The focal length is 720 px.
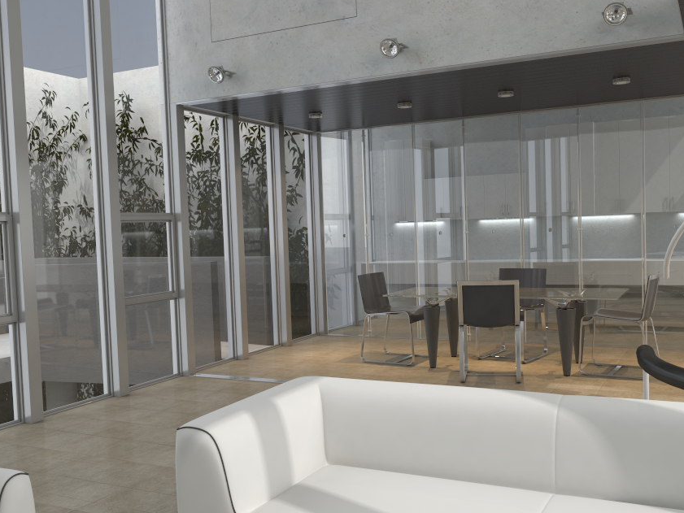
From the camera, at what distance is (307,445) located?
3117 millimetres

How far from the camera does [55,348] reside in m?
5.96

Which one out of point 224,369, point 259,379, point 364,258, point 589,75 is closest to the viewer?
point 589,75

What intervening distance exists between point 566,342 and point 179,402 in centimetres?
346

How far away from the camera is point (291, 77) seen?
6.49 meters

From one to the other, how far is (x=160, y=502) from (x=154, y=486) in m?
0.27

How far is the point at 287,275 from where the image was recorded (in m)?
8.86

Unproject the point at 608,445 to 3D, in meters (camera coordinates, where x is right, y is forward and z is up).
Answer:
(1.00, 2.67, -0.71)

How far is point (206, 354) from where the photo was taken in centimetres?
766

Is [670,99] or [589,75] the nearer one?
[589,75]

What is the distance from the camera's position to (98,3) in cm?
630

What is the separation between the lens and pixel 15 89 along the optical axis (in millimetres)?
5538

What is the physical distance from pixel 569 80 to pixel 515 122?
1816 millimetres

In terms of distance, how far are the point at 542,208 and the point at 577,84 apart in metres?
1.83

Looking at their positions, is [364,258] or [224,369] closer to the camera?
[224,369]

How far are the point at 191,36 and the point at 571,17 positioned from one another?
11.7ft

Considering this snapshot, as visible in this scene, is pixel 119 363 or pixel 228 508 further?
pixel 119 363

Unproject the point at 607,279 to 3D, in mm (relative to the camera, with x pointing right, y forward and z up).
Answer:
(2945, 7911, -253)

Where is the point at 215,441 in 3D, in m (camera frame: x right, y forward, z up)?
(-0.47, 2.68, -0.68)

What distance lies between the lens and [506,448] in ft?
9.34

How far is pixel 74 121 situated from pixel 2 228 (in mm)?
1155

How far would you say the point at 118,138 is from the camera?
260 inches

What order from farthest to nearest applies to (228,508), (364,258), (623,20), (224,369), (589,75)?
(364,258)
(224,369)
(589,75)
(623,20)
(228,508)
